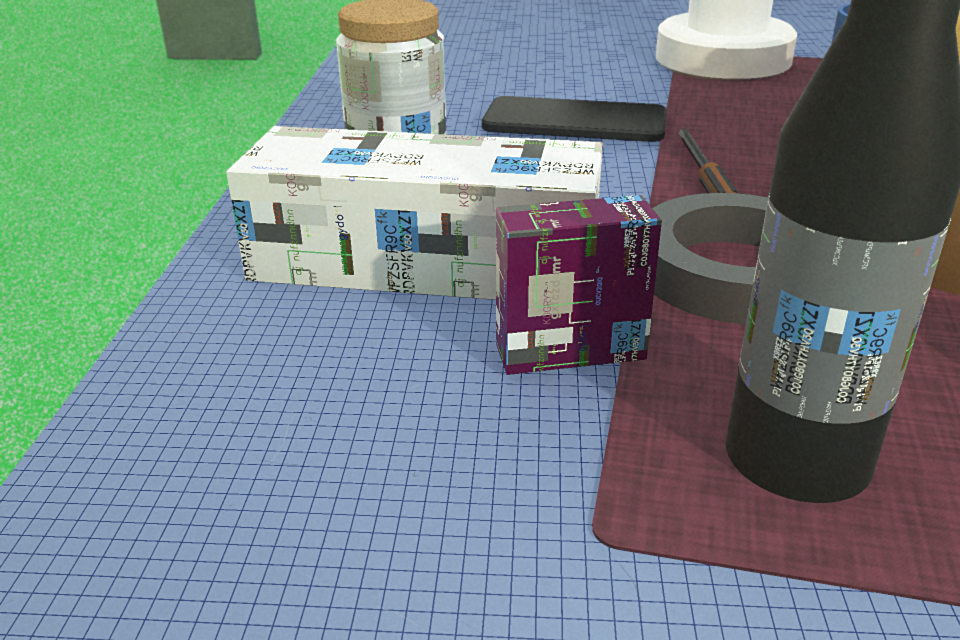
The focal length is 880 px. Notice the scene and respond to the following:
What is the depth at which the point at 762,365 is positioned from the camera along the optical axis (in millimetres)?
334

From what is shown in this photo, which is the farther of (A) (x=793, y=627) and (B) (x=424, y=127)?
(B) (x=424, y=127)

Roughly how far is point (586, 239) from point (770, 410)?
10.9 cm

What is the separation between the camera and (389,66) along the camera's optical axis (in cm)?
58.9

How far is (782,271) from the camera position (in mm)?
311

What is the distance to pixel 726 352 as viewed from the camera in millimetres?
437

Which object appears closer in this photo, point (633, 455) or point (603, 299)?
point (633, 455)

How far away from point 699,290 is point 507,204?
10.9 centimetres

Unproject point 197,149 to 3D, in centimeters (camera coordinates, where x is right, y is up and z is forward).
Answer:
(-81.3, 49.1, 253.9)

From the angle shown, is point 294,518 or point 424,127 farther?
point 424,127

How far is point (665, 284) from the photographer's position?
47.4 centimetres

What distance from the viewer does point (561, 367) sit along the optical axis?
0.425m

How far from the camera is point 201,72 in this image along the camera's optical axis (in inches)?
125.23

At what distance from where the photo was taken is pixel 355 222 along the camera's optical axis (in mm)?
474

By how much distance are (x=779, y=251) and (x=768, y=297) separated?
0.020m

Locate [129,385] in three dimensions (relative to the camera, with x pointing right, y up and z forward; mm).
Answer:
(-168, -31, 422)

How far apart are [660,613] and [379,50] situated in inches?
16.40
